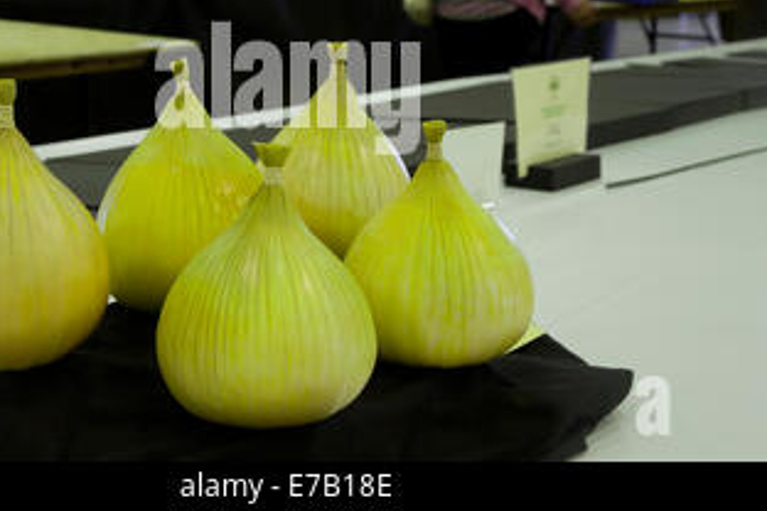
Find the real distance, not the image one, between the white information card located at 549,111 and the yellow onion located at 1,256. 0.89 m
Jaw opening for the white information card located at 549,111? 0.09 m
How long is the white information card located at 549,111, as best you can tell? 0.14 m
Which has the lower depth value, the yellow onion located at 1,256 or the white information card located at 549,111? The yellow onion
